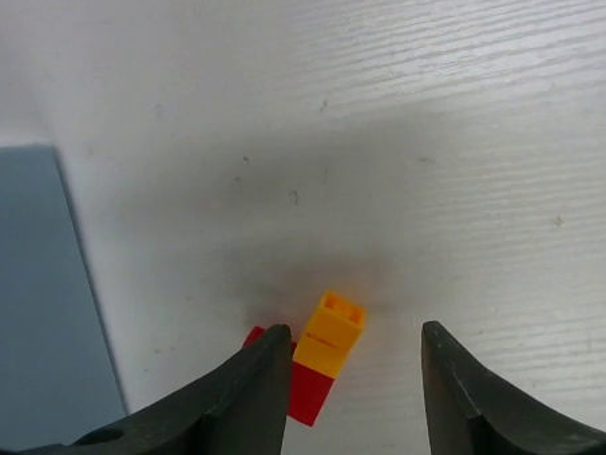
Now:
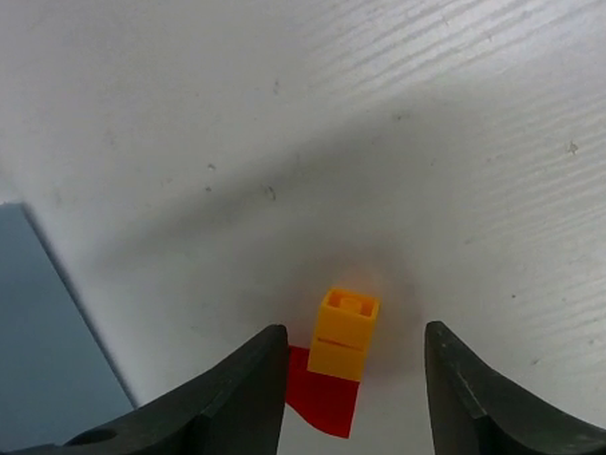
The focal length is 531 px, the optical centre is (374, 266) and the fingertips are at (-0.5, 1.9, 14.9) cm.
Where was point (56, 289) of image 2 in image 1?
[67, 241]
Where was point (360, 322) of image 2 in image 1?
[348, 327]
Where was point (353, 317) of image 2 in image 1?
[343, 322]
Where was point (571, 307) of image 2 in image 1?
[526, 352]
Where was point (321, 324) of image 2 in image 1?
[314, 322]
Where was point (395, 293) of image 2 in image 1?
[380, 307]
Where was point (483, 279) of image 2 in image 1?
[459, 311]
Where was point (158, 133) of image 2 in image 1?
[204, 116]
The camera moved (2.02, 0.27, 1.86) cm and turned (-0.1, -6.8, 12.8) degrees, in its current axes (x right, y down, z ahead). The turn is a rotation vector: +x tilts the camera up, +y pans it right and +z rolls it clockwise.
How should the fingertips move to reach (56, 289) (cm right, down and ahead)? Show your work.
In image 1: (67, 241)
Lens distortion: small
Without the rotation = (67, 241) rotated by (0.1, 6.8, -12.8) degrees = (147, 299)
Disparity in x = 147 − 56 = 91 px
Pixels from centre = 147 − 374 = -227 px
Depth = (focal length × move right − pixels from centre × move ahead) ÷ disparity = (531 × 2.02 − (-227) × 1.86) ÷ 91 = (1072.62 − (-422.22)) ÷ 91 = 1494.84 ÷ 91 = 16.4 cm
Right of the camera = (x − centre x) × depth ÷ focal length = (56 − 374) × 16.4 ÷ 531 = -9.8 cm
Down from the camera = (y − centre y) × depth ÷ focal length = (289 − 266) × 16.4 ÷ 531 = 0.7 cm
From the fingertips = (right, down, depth) − fingertips = (-9.8, 0.7, 16.4) − (-0.5, 1.9, 14.9) = (-9.3, -1.2, 1.5) cm
Would the fingertips close on that exact spot? no
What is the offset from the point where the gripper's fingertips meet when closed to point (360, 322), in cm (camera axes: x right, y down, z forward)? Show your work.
In image 1: (348, 327)
Lens distortion: small
Without the rotation = (348, 327) rotated by (0.1, 6.8, -12.8) degrees = (425, 323)
Disparity in x = 425 − 360 = 65 px
Pixels from centre = 425 − 374 = 51 px
Depth = (focal length × move right − pixels from centre × move ahead) ÷ disparity = (531 × 2.02 − 51 × 1.86) ÷ 65 = (1072.62 − 94.86) ÷ 65 = 977.76 ÷ 65 = 15.0 cm
Right of the camera = (x − centre x) × depth ÷ focal length = (360 − 374) × 15.0 ÷ 531 = -0.4 cm
Down from the camera = (y − centre y) × depth ÷ focal length = (322 − 266) × 15.0 ÷ 531 = 1.6 cm
From the fingertips = (right, down, depth) − fingertips = (-0.4, 1.6, 15.0) − (-0.5, 1.9, 14.9) = (0.1, -0.3, 0.1) cm
Would the fingertips close on that exact spot? yes
